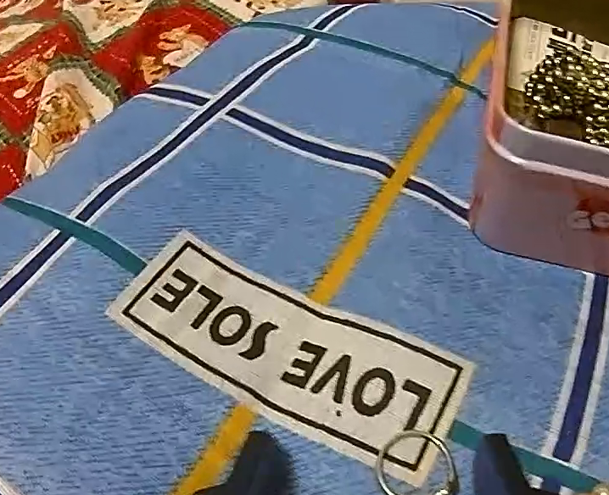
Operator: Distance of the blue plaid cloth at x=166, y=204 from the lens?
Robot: 0.170 m.
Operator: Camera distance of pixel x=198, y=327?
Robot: 0.143 m.
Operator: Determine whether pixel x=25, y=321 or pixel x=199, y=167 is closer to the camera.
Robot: Pixel x=25, y=321.
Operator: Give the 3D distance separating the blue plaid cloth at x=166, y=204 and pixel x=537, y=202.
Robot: 0.117 m.
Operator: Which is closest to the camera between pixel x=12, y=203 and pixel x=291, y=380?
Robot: Pixel x=291, y=380.
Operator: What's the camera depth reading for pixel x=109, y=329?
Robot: 0.138 m.
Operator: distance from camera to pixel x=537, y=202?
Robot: 0.145 m.
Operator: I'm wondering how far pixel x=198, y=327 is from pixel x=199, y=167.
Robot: 0.065 m.
